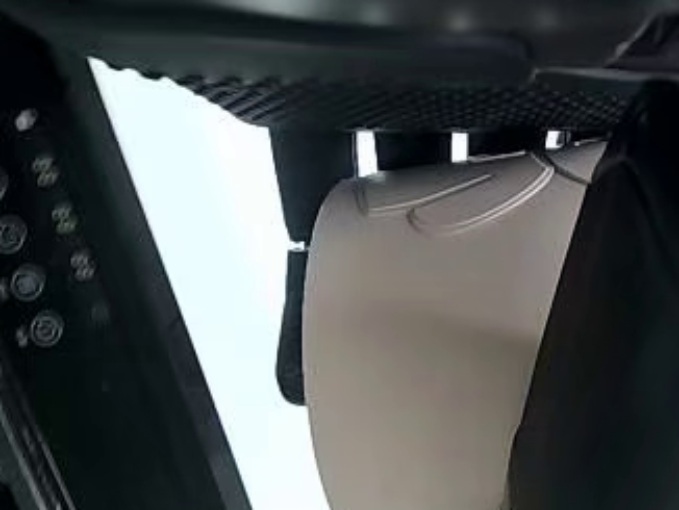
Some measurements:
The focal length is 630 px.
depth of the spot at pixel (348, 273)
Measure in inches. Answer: 5.2
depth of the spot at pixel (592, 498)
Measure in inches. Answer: 3.2
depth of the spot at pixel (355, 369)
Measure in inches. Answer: 5.3
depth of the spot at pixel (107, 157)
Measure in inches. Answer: 14.5
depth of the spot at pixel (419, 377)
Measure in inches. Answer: 5.2
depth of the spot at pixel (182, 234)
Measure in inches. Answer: 13.6
